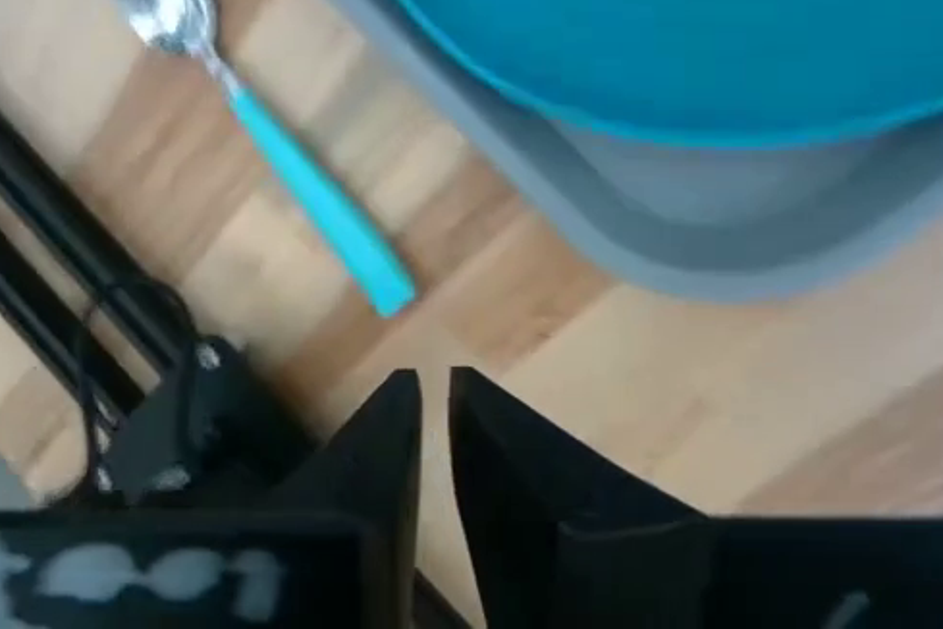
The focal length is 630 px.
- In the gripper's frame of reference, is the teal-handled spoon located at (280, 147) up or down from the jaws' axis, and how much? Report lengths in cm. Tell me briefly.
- A correction of 2cm up.
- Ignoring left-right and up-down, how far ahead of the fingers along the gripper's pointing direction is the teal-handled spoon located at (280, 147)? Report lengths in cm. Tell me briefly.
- Around 16cm forward.
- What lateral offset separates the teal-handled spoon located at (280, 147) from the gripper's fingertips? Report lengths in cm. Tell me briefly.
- Just about 5cm to the left.
